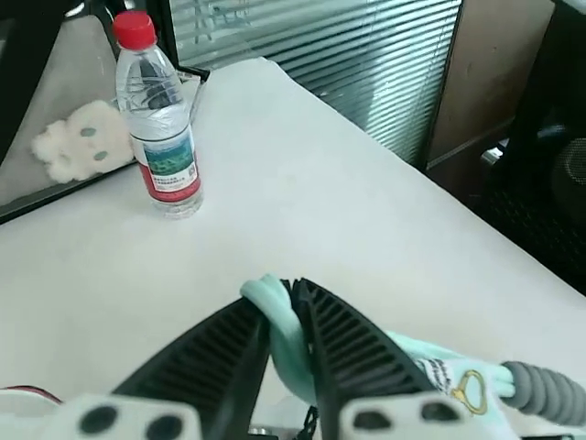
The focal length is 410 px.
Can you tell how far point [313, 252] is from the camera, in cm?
about 49.1 cm
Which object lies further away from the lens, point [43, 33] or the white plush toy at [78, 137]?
the white plush toy at [78, 137]
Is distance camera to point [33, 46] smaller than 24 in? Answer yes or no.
yes
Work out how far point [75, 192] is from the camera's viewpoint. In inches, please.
about 20.6 in
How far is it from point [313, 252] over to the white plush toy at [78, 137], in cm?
about 29.7 cm
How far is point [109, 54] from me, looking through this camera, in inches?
about 17.5 in
